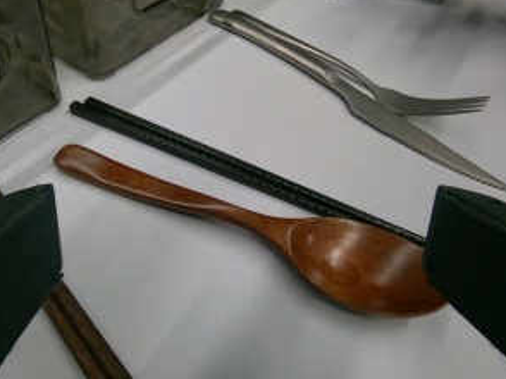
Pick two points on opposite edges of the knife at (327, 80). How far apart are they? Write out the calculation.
Physical span ≈ 21.7 cm
Opposite edges: (220, 10), (483, 183)
Apparent span = √((483 − 220)² + (183 − 10)²) = 315 px
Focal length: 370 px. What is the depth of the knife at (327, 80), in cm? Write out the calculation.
Depth = focal length × physical span / apparent span = 370 × 21.7 / 315 = 25.5 cm
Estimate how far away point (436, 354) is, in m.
0.15
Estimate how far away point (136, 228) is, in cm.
17.1
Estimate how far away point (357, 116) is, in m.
0.24
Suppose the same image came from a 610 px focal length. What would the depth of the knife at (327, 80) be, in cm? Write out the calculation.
Depth = focal length × physical span / apparent span = 610 × 21.7 / 315 = 42.0 cm
